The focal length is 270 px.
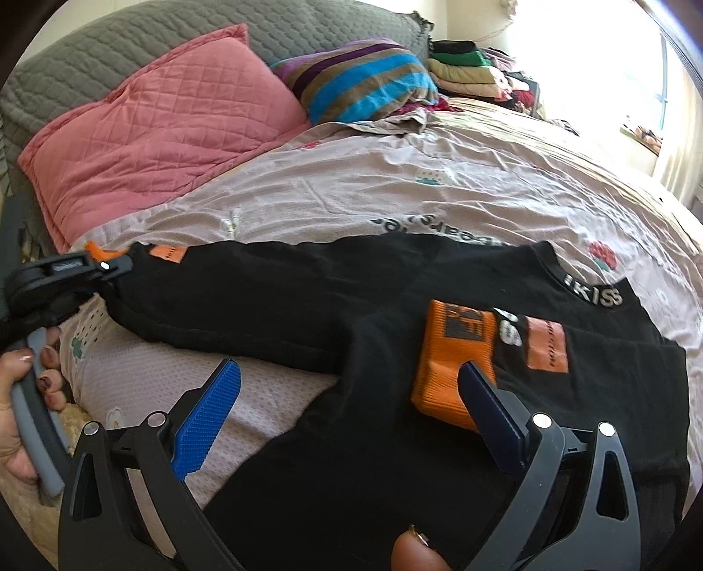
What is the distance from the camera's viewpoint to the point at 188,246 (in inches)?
11.36

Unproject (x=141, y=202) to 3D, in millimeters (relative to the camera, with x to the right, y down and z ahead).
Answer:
(-374, -154, 360)

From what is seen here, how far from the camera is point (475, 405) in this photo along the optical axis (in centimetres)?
8.9

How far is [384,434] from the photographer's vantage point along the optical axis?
135 millimetres

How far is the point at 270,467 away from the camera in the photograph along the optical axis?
0.382ft

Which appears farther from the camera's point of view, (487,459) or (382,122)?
(382,122)

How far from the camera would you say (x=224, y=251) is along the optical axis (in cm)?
26.4

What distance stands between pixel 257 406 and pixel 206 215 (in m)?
0.281

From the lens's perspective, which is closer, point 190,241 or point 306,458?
point 306,458

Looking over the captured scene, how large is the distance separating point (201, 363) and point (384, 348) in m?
0.137

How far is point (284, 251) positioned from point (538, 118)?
8.468 feet

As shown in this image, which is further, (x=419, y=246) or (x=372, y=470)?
(x=419, y=246)

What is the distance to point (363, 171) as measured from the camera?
396mm

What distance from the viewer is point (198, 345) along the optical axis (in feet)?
0.603

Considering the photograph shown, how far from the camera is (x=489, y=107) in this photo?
1.035 m

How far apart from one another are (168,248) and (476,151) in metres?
0.559

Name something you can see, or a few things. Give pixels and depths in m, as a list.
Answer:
- striped pillow (360, 83): 0.558 m
- pink quilted pillow (154, 128): 0.371 m
- black long-sleeved shirt (351, 307): 0.194 m
- pale printed bedsheet (395, 175): 0.384 m

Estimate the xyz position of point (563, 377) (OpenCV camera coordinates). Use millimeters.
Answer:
(167, 69, 152)
